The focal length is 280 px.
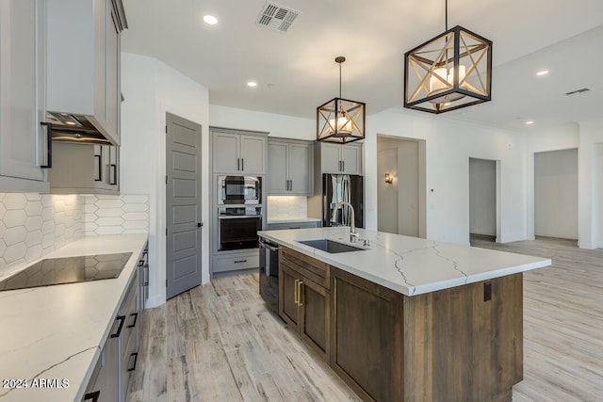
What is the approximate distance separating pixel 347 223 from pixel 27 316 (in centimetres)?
456

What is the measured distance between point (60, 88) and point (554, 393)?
3225 millimetres

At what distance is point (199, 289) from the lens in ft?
12.8

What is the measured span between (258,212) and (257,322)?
2071 mm

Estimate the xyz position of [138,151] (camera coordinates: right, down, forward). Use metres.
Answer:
(-1.87, -0.57, 3.23)

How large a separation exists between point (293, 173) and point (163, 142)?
245 cm

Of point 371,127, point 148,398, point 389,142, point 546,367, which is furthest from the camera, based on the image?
point 389,142

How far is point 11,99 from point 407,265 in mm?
1814

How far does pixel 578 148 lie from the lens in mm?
7141

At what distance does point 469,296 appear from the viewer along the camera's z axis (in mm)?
1546

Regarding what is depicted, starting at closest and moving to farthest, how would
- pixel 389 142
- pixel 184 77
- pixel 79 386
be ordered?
pixel 79 386 < pixel 184 77 < pixel 389 142

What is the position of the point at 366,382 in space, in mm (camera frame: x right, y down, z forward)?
(372, 1048, 1626)

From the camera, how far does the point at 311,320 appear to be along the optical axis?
225 centimetres

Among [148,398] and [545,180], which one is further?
[545,180]

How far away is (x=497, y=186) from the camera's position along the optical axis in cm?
772

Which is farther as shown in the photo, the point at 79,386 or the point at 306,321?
the point at 306,321

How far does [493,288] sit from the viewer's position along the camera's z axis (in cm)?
163

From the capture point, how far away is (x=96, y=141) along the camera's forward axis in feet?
5.70

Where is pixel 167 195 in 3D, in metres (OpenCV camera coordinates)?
(-1.64, -0.07, 3.45)

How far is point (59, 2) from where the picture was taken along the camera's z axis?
1.09 m

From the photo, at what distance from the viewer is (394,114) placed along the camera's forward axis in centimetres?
602

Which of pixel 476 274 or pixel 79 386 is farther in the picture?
pixel 476 274

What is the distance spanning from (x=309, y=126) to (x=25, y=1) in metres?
4.94
